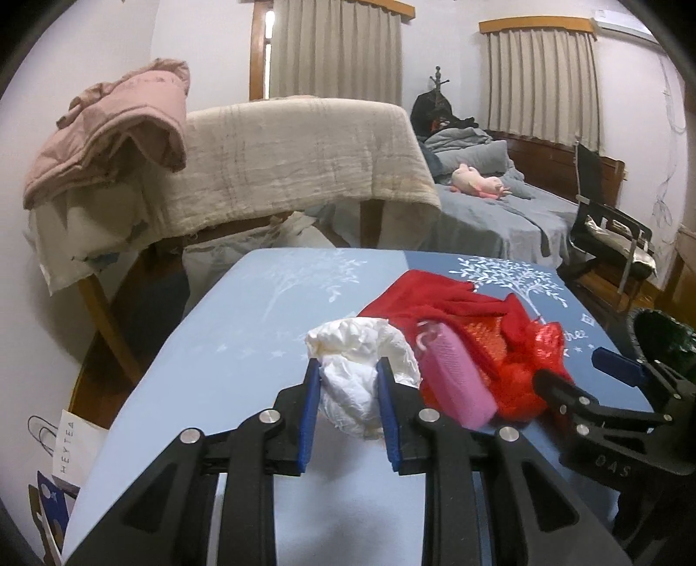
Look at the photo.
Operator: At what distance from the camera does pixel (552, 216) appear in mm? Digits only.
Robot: 1054
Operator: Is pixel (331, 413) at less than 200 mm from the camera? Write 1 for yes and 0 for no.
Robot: 1
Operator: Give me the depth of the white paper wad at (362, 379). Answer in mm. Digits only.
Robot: 111
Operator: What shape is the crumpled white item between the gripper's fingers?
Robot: An irregular, rounded wad
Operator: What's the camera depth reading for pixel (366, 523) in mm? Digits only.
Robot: 116
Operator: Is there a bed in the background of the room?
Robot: Yes, there is a bed at the back of the room.
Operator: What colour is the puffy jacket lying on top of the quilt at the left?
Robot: Pale pink
